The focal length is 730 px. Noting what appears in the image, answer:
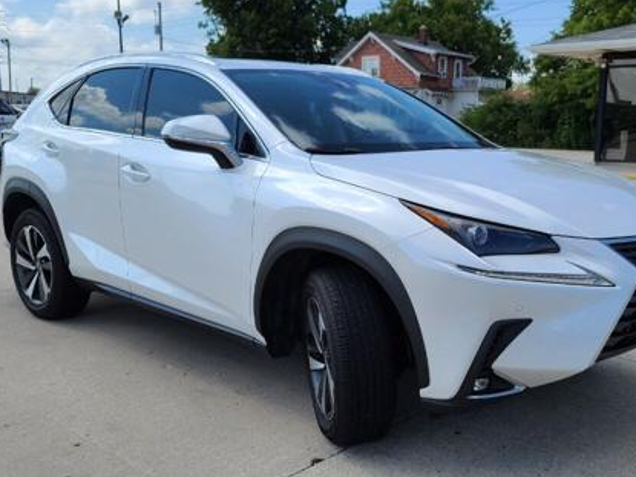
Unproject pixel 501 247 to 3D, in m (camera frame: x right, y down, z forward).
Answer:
(0.64, 0.03, 2.49)

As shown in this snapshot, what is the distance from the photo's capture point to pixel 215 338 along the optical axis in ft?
14.7

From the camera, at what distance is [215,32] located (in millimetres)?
48190

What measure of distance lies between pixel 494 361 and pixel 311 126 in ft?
4.82

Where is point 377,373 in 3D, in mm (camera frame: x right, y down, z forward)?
(225, 506, 2725)

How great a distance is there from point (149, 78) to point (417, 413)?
2.29 m

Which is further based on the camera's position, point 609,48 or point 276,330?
point 609,48

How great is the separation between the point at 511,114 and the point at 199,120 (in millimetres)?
31043

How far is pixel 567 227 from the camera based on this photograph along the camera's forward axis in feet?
8.41

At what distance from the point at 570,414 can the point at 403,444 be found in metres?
0.83

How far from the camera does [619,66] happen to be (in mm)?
17785

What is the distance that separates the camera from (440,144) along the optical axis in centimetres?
365

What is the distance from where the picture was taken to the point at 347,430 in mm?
2871

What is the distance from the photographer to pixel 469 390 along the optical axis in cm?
252

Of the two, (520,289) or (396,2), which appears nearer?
(520,289)

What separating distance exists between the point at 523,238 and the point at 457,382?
55 centimetres

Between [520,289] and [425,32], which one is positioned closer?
[520,289]

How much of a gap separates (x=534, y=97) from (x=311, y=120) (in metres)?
30.4

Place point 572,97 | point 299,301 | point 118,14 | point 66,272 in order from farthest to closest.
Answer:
1. point 118,14
2. point 572,97
3. point 66,272
4. point 299,301

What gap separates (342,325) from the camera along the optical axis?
2725 mm

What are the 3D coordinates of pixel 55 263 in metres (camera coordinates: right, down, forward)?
(-1.61, 0.15, 4.64)

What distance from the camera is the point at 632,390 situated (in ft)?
11.6

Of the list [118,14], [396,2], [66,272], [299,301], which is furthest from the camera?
[396,2]
